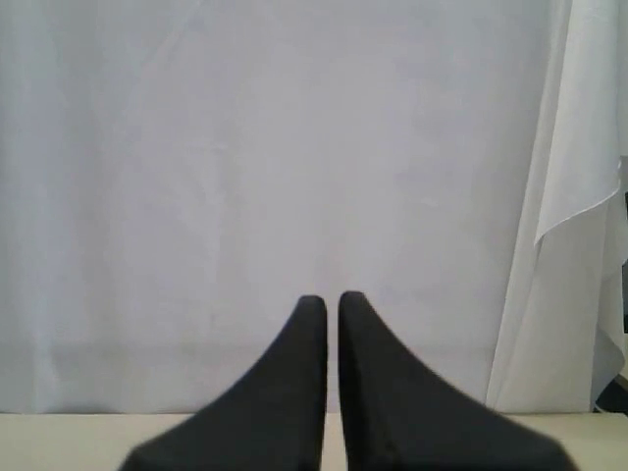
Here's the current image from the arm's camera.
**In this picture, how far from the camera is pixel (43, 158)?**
The depth is 27.3 inches.

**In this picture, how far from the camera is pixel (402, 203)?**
The depth is 28.9 inches.

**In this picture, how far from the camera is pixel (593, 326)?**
The depth is 31.3 inches.

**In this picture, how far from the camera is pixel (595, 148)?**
The depth is 26.5 inches.

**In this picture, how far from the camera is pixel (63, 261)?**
The depth is 28.6 inches.

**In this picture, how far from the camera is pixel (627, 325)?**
The depth is 34.0 inches.

